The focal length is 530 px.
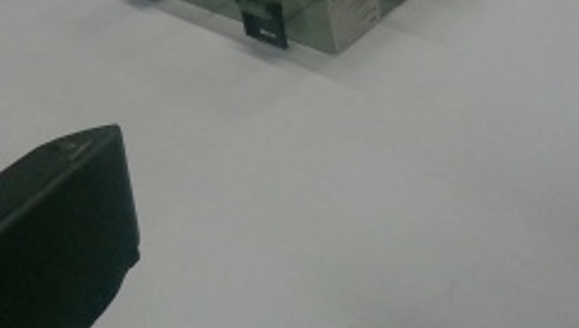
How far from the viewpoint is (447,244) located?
167 mm

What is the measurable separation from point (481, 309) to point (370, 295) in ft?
0.111

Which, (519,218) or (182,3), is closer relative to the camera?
(519,218)

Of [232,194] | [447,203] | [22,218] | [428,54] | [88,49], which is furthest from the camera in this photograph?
[88,49]

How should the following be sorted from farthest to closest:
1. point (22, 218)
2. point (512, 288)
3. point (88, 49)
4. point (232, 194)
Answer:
1. point (88, 49)
2. point (232, 194)
3. point (512, 288)
4. point (22, 218)

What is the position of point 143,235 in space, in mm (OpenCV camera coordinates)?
(-53, 26, 204)

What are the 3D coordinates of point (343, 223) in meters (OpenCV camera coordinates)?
(0.020, 0.021, 0.184)

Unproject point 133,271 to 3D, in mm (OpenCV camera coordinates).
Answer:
(-54, 38, 193)

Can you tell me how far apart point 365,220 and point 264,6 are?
0.121 meters

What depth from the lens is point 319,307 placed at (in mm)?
164

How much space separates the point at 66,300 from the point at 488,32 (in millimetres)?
221

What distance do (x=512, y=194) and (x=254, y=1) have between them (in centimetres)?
15.0

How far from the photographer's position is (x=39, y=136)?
263 millimetres

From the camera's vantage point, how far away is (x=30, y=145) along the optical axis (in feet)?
0.850

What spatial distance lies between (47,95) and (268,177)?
0.482ft

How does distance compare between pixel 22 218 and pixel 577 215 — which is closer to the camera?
pixel 22 218

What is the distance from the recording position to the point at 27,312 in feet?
0.219

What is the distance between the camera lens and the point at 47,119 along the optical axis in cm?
27.2

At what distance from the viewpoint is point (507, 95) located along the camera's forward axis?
207 mm

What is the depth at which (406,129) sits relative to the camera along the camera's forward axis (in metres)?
0.208

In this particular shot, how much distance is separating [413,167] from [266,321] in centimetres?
7.7

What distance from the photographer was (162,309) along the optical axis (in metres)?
0.179
